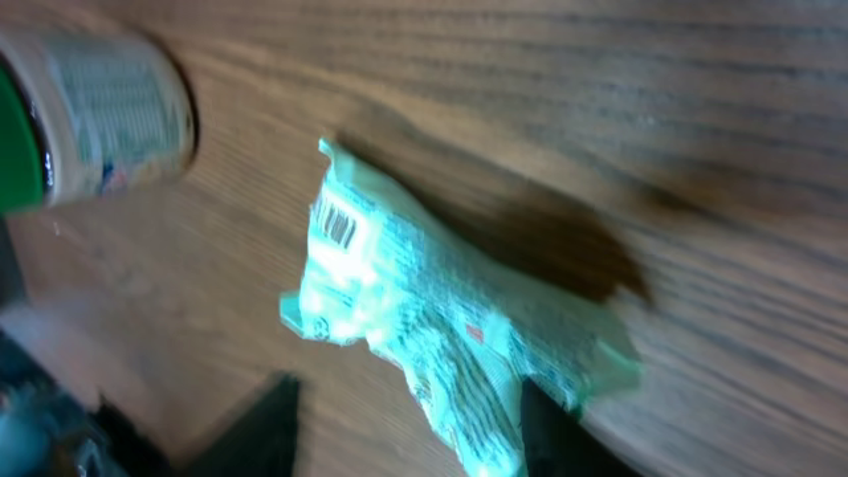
gripper tip distance to the green lid (inches) = 6.3
the jar left-right offset from the gripper axis (inches; positive means left) = 4.9
tool tip to the barcode along axis (inches) = 2.0
distance camera to the jar (inches) = 6.4
lateral gap from the jaws to the barcode (inches; use signs: + is left) = 1.0
the barcode vertical displacement from end effector boresight, wrist camera (inches; positive means down) = -0.8
